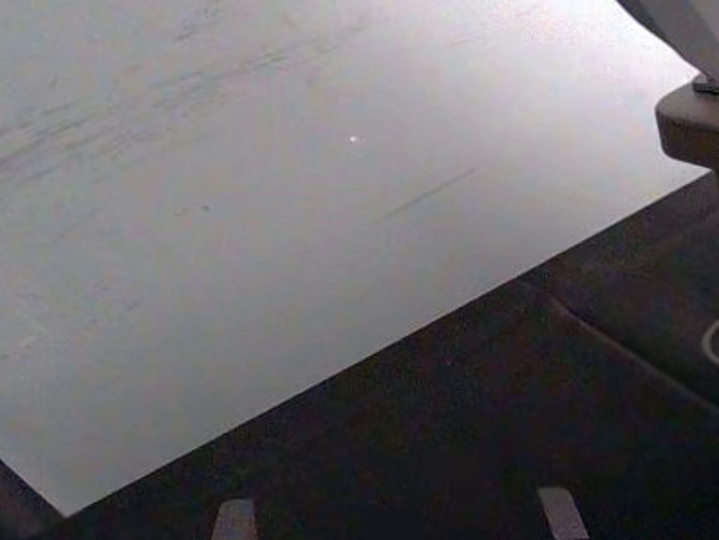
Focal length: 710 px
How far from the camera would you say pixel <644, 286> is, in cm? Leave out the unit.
39.4

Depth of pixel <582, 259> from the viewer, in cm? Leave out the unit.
44.2

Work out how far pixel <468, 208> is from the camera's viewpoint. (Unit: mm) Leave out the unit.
771

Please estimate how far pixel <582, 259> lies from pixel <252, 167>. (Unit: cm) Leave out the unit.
35.1

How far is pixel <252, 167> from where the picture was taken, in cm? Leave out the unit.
67.9

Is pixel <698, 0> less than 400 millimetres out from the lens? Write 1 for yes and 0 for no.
1

